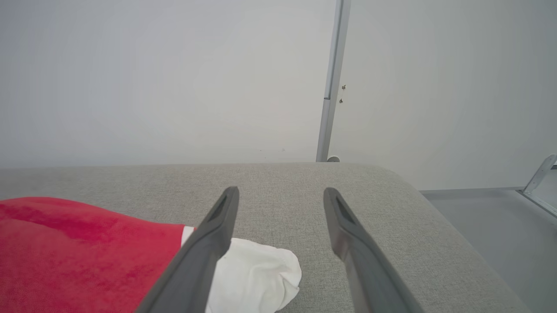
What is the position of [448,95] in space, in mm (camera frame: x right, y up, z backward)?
(522, 184, -653)

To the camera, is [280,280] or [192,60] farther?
[192,60]

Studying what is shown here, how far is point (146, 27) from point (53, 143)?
1.244ft

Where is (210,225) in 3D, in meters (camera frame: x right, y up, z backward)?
(-0.026, -0.027, -0.084)

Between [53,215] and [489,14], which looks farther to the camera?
[489,14]

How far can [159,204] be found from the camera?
0.31 meters

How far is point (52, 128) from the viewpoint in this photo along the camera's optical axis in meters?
0.50

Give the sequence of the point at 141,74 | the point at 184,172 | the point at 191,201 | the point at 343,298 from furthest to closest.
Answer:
the point at 141,74, the point at 184,172, the point at 191,201, the point at 343,298

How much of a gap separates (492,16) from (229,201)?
2.839 ft

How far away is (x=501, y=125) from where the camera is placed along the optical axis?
0.73 m

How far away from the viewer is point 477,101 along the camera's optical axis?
675 mm

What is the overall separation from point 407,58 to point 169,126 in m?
0.66

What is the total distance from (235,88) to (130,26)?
239mm

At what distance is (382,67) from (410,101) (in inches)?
5.95

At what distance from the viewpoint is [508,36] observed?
59.2 cm

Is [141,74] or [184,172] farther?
[141,74]

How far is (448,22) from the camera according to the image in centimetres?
55.4

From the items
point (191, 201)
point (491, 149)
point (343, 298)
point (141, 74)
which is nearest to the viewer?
point (343, 298)

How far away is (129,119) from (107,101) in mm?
58

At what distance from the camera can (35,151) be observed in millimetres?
517

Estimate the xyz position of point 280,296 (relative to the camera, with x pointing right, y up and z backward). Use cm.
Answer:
(0.2, -13.3, -20.1)

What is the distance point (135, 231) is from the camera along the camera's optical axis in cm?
22.9

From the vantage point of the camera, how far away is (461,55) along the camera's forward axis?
60.1cm
